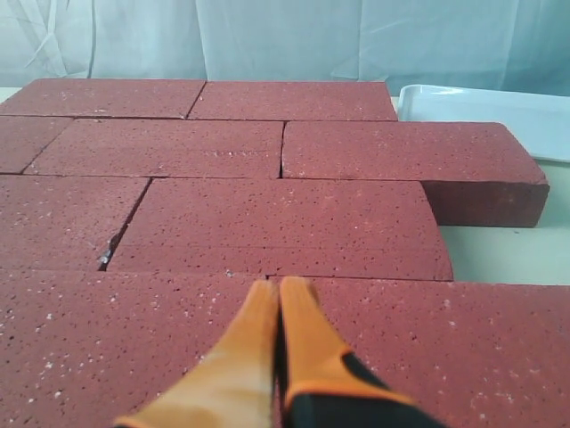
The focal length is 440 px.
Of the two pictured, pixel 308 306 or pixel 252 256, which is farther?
pixel 252 256

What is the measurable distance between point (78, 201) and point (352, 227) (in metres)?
0.23

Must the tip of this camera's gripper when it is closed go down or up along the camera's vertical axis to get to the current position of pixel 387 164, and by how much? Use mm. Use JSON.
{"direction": "up", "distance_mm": 60}

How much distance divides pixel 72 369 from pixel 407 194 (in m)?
0.27

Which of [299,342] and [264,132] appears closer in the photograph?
[299,342]

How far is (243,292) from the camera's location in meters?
0.28

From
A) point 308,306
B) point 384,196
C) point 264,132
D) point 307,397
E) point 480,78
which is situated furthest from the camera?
point 480,78

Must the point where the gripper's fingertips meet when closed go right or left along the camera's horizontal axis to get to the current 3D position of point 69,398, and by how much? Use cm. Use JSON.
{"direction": "left", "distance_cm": 11.1}

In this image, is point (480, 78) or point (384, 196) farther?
point (480, 78)

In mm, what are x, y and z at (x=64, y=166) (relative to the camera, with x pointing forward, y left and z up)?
(420, 208, 27)

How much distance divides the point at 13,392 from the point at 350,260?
0.697ft

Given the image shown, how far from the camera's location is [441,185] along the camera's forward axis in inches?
15.38

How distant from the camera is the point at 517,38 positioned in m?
0.63

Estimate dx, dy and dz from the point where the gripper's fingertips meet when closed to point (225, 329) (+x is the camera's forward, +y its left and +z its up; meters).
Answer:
(0.142, 0.034, -0.048)

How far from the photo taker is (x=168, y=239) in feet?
1.09

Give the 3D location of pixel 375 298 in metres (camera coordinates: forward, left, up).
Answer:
(0.280, -0.059, -0.066)

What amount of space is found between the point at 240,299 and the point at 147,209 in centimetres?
13.1

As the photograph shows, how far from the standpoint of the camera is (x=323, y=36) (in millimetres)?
665

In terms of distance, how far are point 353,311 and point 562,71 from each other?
0.58 metres

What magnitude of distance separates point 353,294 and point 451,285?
6.5 centimetres

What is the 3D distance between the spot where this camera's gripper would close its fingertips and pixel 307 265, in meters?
0.19

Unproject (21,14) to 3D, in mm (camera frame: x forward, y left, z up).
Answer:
(720, 426, 293)

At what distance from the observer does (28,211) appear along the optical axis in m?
0.36

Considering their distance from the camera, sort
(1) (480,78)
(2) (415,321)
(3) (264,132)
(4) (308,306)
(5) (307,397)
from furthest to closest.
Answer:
1. (1) (480,78)
2. (3) (264,132)
3. (2) (415,321)
4. (4) (308,306)
5. (5) (307,397)

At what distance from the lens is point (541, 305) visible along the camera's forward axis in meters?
0.28

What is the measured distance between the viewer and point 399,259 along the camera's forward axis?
310 millimetres

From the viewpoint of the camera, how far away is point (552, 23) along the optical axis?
2.016 feet
